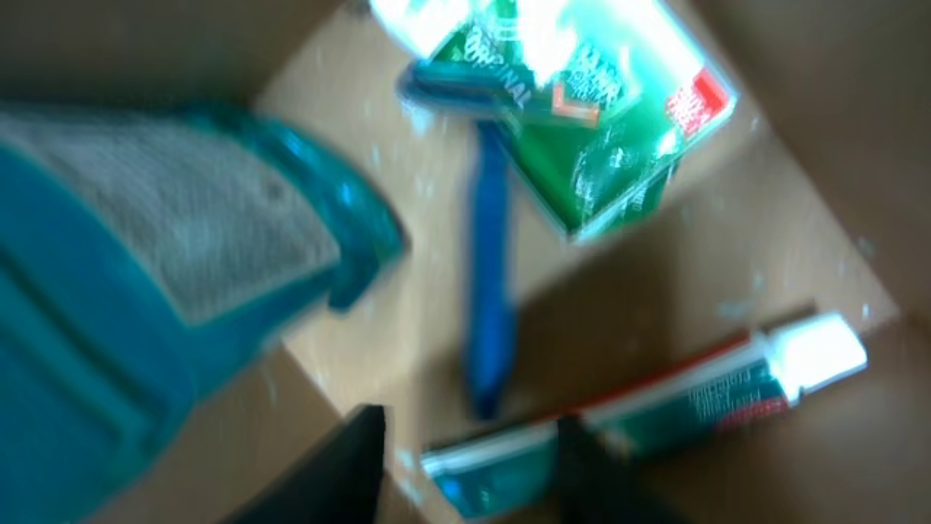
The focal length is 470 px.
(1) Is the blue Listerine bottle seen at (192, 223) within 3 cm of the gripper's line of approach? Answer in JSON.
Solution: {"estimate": false}
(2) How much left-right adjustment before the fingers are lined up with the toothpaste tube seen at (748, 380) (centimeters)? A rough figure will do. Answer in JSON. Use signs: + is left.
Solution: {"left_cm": -9}
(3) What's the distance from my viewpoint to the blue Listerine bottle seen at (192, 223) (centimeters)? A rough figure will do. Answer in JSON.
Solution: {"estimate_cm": 9}
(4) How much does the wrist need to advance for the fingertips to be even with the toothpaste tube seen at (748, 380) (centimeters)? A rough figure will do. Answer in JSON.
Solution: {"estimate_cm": 5}
